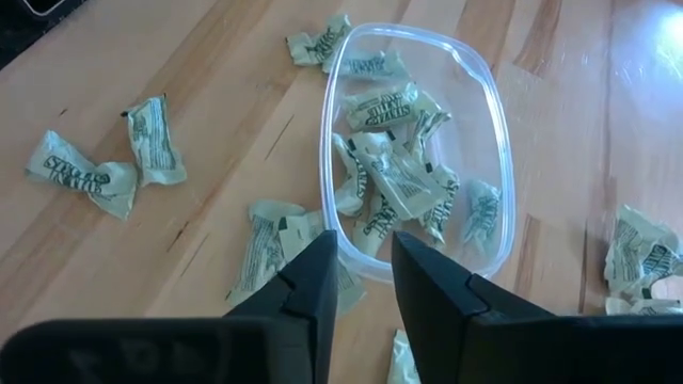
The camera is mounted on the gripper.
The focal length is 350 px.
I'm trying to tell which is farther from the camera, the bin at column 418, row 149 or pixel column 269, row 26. Pixel column 269, row 26.
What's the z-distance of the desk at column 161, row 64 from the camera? 21.5 centimeters.
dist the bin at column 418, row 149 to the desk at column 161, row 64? 16.7 centimeters.
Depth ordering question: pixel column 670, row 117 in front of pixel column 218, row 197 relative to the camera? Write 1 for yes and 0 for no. 0
